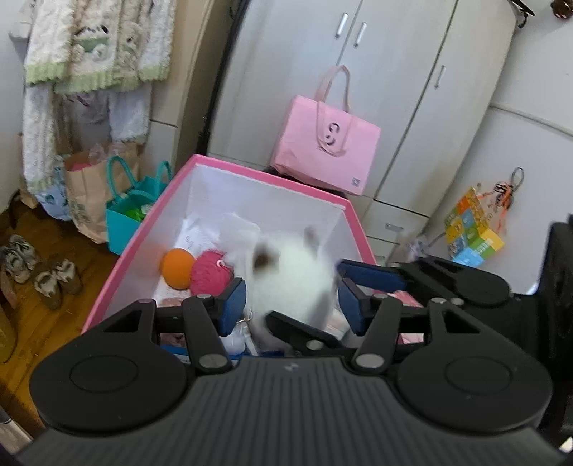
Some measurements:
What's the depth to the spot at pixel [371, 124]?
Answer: roughly 84.4 cm
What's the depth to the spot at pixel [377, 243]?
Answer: roughly 124.3 cm
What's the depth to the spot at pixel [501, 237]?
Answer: roughly 70.7 cm
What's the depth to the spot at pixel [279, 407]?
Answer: roughly 4.4 cm
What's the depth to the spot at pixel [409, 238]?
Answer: roughly 121.5 cm
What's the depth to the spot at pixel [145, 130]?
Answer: roughly 95.2 cm
